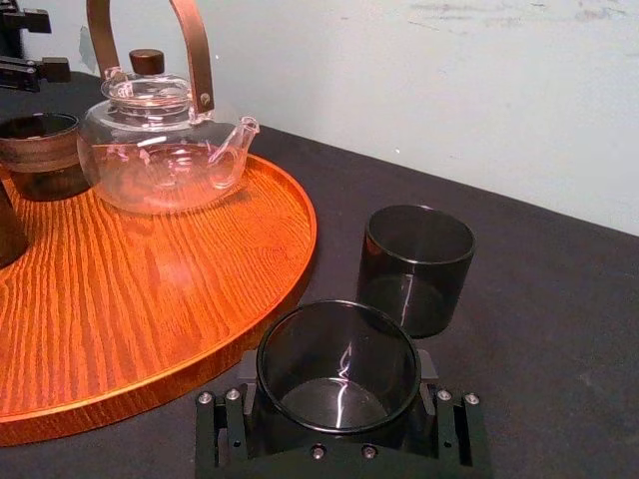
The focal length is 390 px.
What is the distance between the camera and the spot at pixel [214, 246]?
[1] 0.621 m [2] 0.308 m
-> 2
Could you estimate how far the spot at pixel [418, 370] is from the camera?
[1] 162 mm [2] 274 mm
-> 1
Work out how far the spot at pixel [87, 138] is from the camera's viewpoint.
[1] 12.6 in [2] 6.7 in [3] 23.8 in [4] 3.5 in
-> 1
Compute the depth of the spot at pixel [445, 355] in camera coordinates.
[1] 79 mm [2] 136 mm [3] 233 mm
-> 3
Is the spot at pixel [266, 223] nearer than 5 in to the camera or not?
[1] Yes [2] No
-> 2
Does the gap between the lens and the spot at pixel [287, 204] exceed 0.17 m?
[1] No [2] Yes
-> 2
